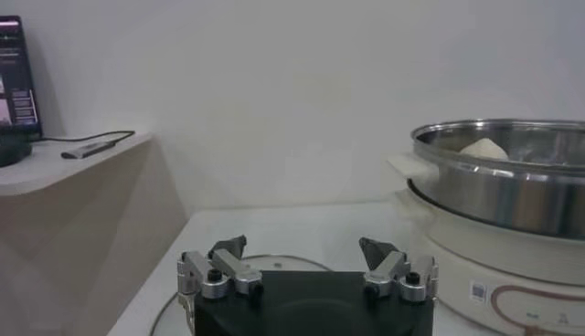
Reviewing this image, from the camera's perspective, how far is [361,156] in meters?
0.71

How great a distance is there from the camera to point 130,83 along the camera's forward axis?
679mm

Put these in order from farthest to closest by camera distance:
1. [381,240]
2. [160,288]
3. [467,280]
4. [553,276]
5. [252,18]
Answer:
[252,18] > [381,240] > [160,288] > [467,280] > [553,276]

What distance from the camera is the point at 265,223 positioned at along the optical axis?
2.194 feet

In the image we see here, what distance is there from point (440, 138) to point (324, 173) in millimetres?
286

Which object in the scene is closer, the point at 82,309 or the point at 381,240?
the point at 381,240

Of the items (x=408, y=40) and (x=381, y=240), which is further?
(x=408, y=40)

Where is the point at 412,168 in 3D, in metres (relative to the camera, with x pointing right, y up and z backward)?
(0.156, 0.001, -0.394)

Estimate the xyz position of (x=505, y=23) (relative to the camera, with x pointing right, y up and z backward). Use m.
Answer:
(0.447, 0.309, -0.630)

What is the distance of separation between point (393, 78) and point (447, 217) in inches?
15.37

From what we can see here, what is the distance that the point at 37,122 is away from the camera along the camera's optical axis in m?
0.67

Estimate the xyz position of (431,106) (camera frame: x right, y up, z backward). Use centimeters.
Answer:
(31.2, 14.2, -67.8)

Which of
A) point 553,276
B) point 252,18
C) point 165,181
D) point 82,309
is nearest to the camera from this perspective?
point 553,276

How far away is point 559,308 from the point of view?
0.32 meters

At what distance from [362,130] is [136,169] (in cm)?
55.2

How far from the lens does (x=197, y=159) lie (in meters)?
0.72

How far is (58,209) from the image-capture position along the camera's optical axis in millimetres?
765

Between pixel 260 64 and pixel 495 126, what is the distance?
0.47 meters

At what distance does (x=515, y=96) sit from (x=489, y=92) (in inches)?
2.31

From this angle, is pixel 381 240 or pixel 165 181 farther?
pixel 165 181

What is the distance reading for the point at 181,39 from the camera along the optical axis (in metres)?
0.65

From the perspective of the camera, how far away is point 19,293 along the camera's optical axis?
0.84m

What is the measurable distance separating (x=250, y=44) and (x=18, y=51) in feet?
1.65
